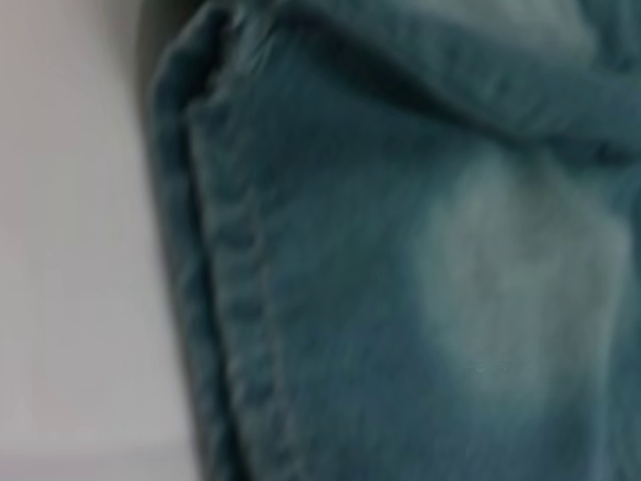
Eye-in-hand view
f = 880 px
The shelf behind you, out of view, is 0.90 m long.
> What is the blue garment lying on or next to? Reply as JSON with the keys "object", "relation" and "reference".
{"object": "blue garment", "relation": "next to", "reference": "plain white surface"}
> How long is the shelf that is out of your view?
The shelf is 0.90 m long.
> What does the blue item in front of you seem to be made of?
It seems to be made of denim fabric.
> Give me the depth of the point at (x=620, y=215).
362 mm
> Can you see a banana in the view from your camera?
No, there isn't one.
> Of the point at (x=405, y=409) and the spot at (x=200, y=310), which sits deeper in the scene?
the point at (x=405, y=409)
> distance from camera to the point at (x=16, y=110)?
176 mm
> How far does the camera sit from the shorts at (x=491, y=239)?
287 mm
